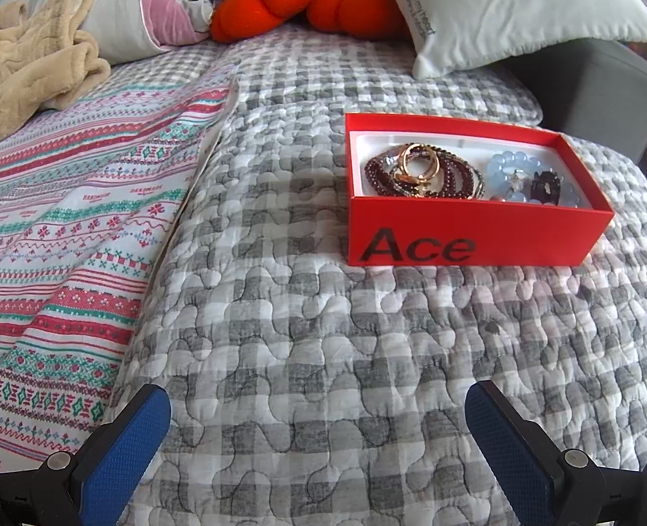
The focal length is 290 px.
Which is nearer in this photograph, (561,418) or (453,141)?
(561,418)

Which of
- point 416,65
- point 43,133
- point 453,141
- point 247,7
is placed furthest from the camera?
point 247,7

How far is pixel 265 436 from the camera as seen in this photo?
0.15 meters

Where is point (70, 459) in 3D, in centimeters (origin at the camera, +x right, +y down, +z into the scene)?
(-6.2, 4.7, 5.7)

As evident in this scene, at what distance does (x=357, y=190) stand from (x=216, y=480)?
17.5 cm

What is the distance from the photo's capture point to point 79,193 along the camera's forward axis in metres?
0.36

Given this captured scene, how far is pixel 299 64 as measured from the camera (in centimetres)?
47.1

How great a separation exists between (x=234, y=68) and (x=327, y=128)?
25.2cm

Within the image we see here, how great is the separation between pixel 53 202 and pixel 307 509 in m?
0.47

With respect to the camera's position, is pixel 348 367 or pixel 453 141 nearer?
pixel 348 367

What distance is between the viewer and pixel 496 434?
0.08 m

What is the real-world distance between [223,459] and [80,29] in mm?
930

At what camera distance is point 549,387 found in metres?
0.16

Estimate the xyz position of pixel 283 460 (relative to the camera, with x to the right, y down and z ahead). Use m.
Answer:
(-0.019, 0.093, 0.145)

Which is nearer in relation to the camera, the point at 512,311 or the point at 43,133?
the point at 512,311

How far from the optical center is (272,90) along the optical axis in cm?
42.3

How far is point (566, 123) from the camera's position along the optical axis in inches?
14.36

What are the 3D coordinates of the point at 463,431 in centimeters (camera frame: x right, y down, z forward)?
(7.2, 8.5, 15.1)

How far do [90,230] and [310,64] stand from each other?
0.39 metres

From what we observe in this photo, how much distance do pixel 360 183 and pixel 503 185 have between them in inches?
3.73

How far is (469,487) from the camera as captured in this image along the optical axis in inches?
5.20

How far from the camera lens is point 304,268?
0.22 meters

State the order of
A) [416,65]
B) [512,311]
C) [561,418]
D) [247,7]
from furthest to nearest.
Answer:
[247,7] > [416,65] > [512,311] > [561,418]
